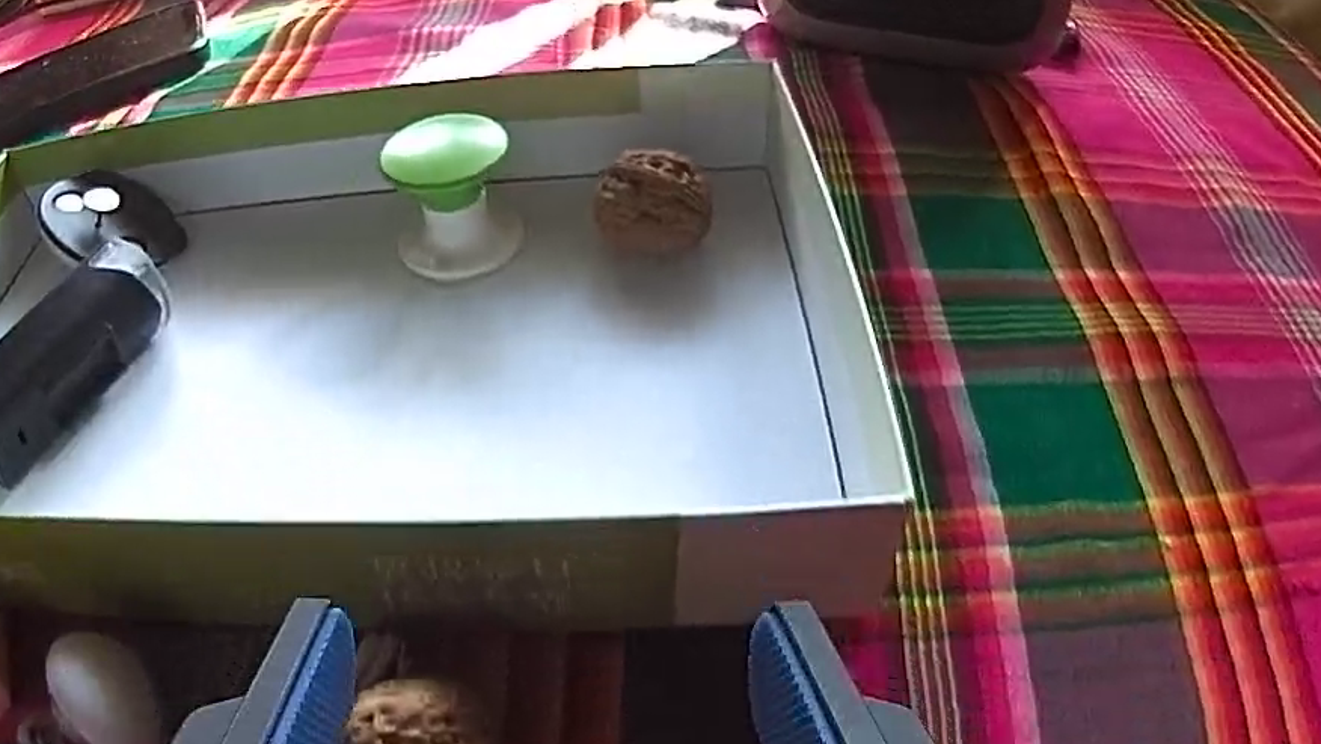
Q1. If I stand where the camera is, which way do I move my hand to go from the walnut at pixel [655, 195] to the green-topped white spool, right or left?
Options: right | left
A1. left

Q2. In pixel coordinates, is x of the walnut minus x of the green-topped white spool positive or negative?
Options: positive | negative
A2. positive

